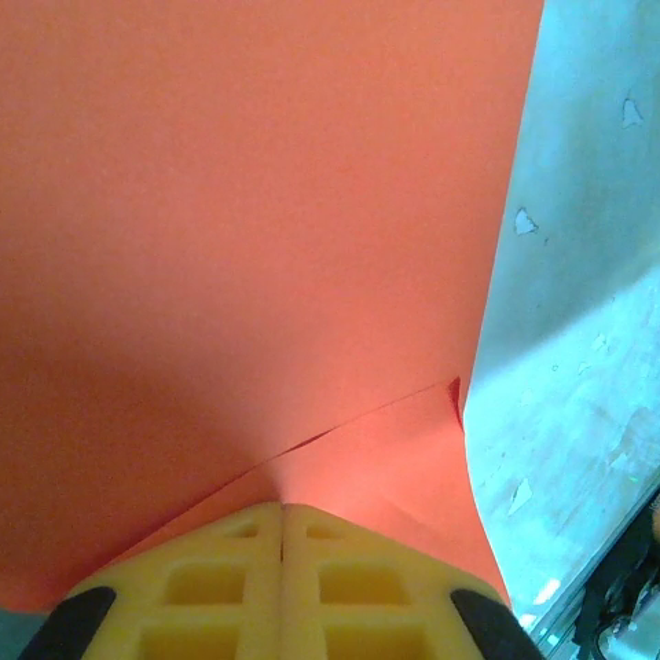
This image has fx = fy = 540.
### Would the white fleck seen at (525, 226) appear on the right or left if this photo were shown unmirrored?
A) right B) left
A

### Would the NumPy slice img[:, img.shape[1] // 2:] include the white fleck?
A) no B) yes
B

